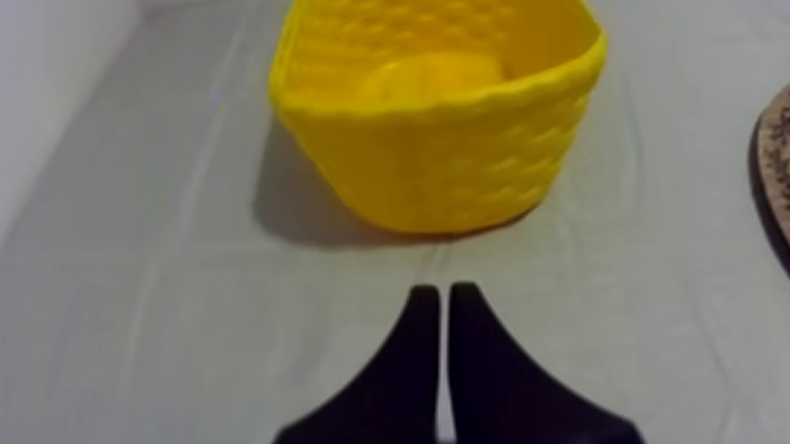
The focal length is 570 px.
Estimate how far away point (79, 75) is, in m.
0.573
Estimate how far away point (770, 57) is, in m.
0.477
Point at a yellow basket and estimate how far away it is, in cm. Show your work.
Position in the image: (441, 155)
Opposite edges: (269, 84), (595, 84)
Apparent span = 595 - 269 = 326 px
True span: about 18.0 cm
Distance = focal length * true span / apparent span = 570 * 18.0 / 326 = 31.5 cm
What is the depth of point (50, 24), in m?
0.510
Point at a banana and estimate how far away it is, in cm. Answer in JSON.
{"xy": [434, 73], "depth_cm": 48.2}
